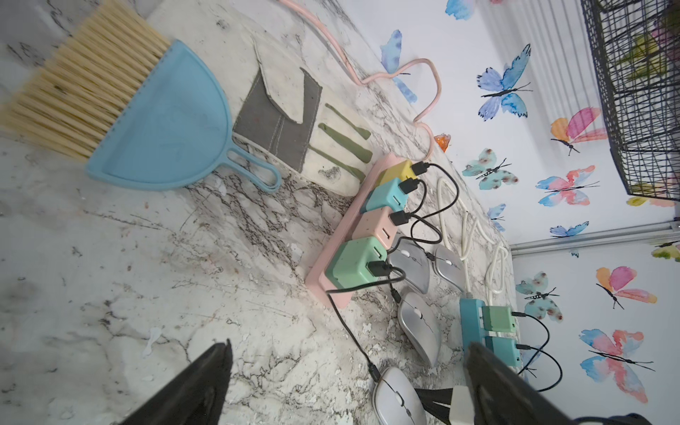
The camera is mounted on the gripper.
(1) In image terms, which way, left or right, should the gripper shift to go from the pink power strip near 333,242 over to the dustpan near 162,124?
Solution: left
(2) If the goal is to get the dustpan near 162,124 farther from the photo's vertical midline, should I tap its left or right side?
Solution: right
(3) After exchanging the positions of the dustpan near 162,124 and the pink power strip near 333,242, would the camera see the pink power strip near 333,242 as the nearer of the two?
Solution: yes
